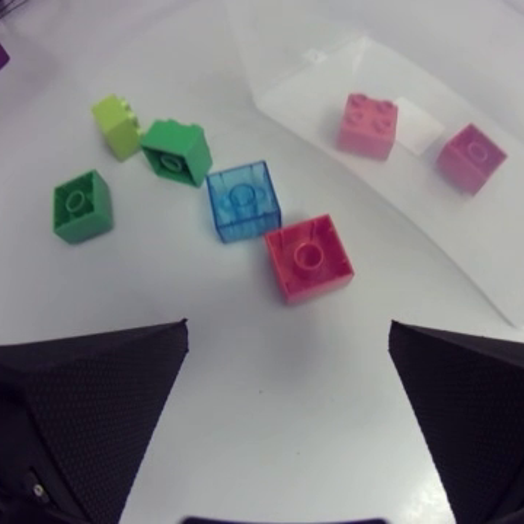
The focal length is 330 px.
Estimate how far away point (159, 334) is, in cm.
8.2
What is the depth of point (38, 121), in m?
0.21
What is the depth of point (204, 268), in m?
0.17
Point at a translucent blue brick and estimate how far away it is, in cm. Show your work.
Position in the image: (245, 205)
Endpoints: (235, 167), (252, 236)
Apparent size = √((252 - 235)² + (236 - 167)²) = 71 px
Physical size ≈ 3.6 cm
Depth = focal length · physical size / apparent size = 330 · 3.6 / 71 = 16.7 cm
